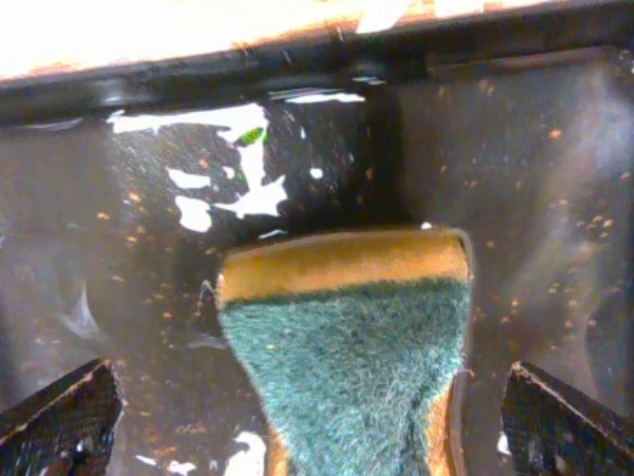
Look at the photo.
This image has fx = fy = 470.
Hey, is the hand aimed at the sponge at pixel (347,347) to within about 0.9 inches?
yes
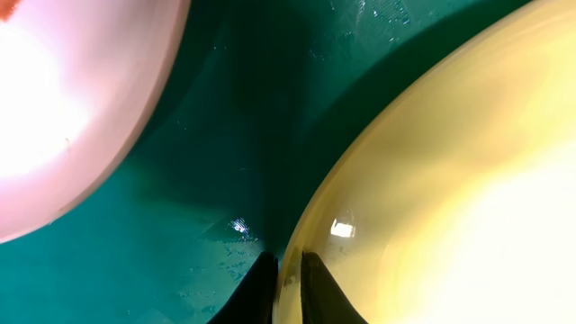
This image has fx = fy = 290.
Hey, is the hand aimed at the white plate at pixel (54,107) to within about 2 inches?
no
